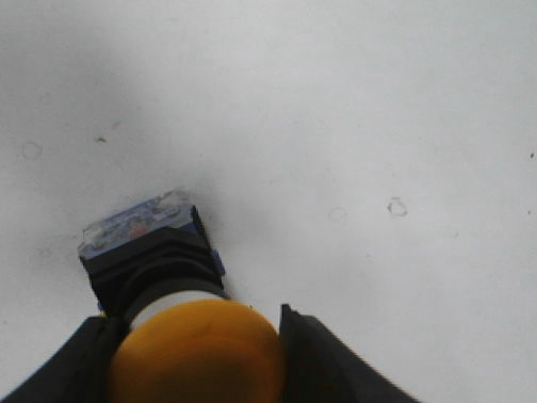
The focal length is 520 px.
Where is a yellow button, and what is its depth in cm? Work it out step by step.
Pixel: (197, 375)
Edges: (109, 380), (283, 380)
Size in the image = 283 − 109 = 174 px
Actual size ≈ 3.7 cm
Depth = focal length × actual size / size in the image = 520 × 3.7 / 174 = 11.1 cm
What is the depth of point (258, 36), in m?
0.159
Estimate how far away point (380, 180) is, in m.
0.187
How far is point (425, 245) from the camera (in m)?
0.202
